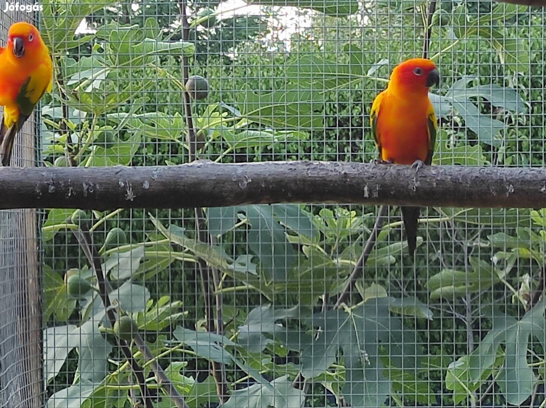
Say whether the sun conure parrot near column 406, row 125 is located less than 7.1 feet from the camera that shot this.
yes
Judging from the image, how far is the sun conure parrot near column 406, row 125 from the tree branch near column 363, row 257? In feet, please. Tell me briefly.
The distance is about 0.7 feet.
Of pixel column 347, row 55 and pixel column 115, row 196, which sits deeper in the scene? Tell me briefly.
Farther: pixel column 347, row 55
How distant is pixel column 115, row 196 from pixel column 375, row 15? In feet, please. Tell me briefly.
approx 2.1 feet
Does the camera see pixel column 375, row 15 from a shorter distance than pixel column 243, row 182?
no
